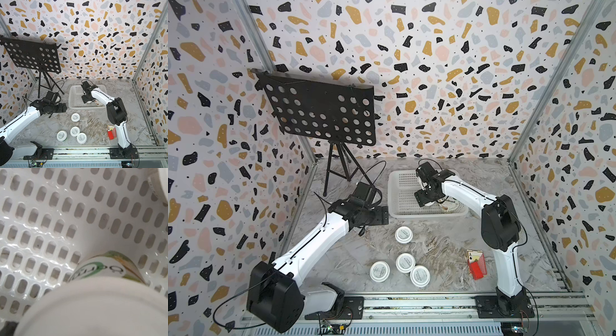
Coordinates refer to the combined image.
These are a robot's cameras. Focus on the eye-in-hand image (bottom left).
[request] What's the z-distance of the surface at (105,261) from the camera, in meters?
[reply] 0.127 m
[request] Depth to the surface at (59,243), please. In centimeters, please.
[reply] 15.5 cm
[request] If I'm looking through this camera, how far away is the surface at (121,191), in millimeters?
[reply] 143 mm
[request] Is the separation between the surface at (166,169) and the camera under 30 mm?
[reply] no
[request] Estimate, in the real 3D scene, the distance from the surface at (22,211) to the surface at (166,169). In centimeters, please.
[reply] 10.9 cm
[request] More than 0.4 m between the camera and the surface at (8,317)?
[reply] no
